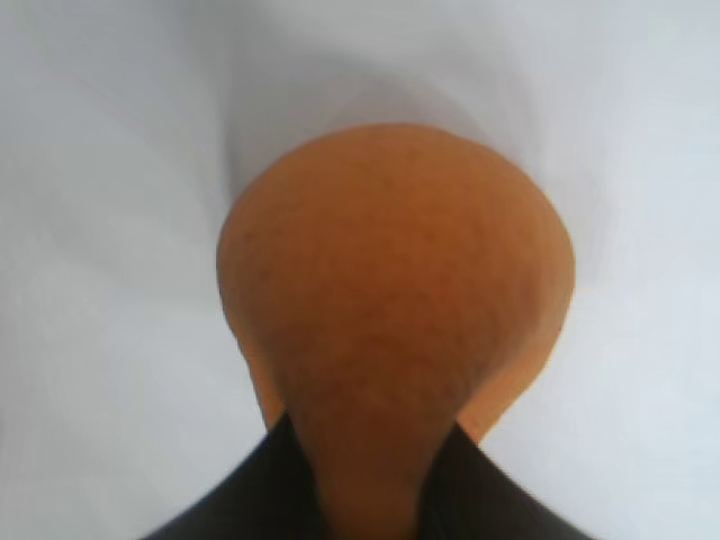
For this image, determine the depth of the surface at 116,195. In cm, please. The camera is 14.1 cm from the surface at 116,195.
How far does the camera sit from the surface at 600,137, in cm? It's 11.8 cm away.
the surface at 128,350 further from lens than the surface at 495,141 yes
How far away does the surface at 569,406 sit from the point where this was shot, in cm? Looks like 15.5 cm.
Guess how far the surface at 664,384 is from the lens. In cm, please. Roughly 14.8 cm.
